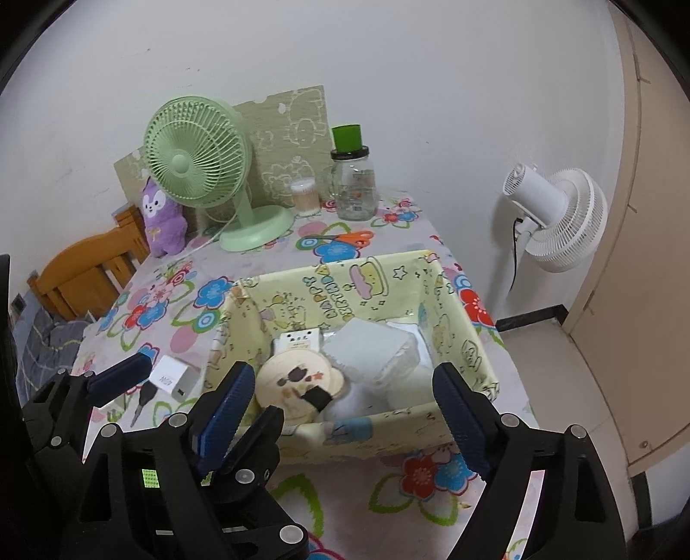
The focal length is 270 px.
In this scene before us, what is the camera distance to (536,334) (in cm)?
103.8

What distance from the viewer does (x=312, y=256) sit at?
1.431 ft

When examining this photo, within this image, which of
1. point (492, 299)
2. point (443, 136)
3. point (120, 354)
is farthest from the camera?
point (492, 299)

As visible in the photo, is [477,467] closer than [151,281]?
Yes

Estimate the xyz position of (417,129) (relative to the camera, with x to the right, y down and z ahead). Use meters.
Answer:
(0.173, -0.385, 0.515)

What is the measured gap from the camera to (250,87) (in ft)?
1.373

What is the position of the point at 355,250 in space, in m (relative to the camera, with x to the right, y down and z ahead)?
(0.021, -0.072, 0.430)

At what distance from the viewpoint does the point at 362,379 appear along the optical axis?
0.683 feet

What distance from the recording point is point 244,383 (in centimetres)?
9.9

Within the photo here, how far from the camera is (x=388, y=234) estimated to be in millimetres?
457

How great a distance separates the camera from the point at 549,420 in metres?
0.741

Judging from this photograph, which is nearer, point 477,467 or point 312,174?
point 477,467

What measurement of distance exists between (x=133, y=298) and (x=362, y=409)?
1.728 ft

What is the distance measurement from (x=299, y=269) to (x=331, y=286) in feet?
0.112

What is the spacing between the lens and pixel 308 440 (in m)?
0.133

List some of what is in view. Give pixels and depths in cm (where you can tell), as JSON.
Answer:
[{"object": "white charger block", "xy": [175, 379], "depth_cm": 25.3}, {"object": "clear plastic case", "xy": [371, 349]}, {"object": "small white labelled box", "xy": [300, 338], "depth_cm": 27.2}, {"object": "yellow cartoon-print box", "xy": [470, 345], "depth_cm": 16.3}]

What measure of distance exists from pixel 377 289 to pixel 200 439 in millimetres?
214

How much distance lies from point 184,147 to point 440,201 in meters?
0.603
